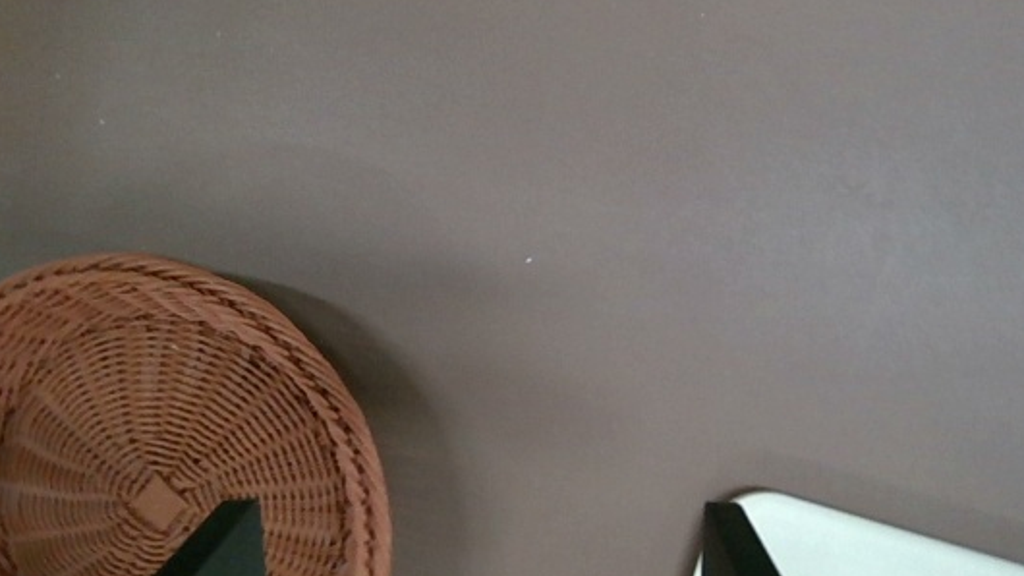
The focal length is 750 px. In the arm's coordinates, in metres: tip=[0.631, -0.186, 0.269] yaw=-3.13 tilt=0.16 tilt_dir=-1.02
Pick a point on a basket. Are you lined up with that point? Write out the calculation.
Basket: pixel (97, 457)
Where the gripper would land: (560, 351)
Gap right in the picture ≈ -0.270 m
Gap up in the picture ≈ -0.060 m
Picture right, in the arm's axes = (cos(yaw), sin(yaw)) = (cos(-3.13), sin(-3.13)) = (-1.000, -0.012)
Picture up, in the arm's axes = (-sin(yaw), cos(yaw)) = (0.012, -1.000)
Move = gap right · picture right + gap up · picture up = -0.270 · (-1.000, -0.012) + (-0.060) · (0.012, -1.000) = (0.269, 0.063) m
Target = tip + move = (0.631, -0.186) + (0.269, 0.063) = (0.900, -0.123) m
Distance to move = √(0.269² + 0.063²) = 0.276 m
Lined up (within 0.02 m)? 0.276 ≥ 0.02, so no
